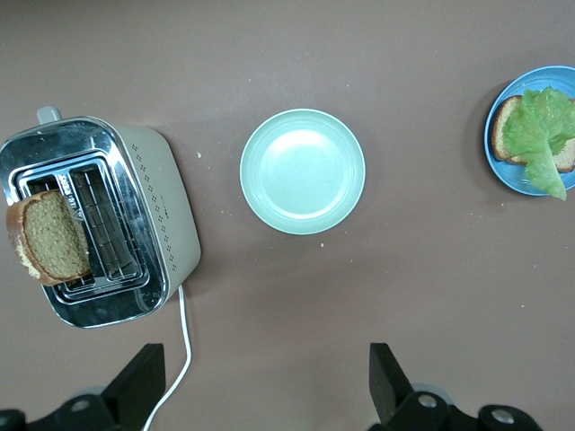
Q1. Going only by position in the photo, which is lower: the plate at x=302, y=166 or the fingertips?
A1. The fingertips

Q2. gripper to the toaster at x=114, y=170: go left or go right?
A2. Left

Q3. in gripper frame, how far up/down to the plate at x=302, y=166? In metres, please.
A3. Up: 0.112 m

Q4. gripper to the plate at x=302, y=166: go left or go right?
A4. Right

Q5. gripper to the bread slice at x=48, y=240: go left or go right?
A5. Left

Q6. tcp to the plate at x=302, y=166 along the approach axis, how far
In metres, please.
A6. 0.412 m

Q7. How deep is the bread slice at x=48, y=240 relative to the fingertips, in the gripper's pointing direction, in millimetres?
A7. 222 mm

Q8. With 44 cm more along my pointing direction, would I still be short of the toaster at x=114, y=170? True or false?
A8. False

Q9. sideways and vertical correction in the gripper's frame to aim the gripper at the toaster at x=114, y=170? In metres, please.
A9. Left: 0.190 m, up: 0.098 m

